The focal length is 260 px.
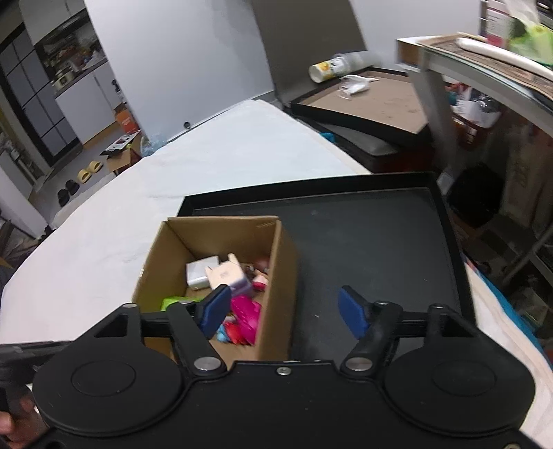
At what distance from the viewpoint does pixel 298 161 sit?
18.14 inches

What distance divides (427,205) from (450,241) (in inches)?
2.87

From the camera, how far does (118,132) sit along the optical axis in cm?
194.0

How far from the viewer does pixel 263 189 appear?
0.388 meters

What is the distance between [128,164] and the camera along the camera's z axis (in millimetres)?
1313

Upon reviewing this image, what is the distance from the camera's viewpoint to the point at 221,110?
1.508 metres

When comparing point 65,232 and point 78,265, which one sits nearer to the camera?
point 78,265

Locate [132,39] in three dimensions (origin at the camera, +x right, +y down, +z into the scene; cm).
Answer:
(-81.6, -101.0, 91.7)

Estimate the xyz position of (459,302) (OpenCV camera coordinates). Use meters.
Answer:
(0.214, 0.091, 0.252)

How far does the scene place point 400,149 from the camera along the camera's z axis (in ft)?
1.530

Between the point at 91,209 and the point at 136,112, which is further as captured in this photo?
the point at 136,112

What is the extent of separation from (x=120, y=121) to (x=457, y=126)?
2.231 metres

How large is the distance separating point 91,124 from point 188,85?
1.518 m

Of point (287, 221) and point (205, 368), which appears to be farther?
point (287, 221)

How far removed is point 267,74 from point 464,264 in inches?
65.46

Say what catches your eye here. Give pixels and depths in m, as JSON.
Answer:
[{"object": "black tray", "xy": [380, 235], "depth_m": 0.329}]

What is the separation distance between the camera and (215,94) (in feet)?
4.633

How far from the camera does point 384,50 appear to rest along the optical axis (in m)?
0.695
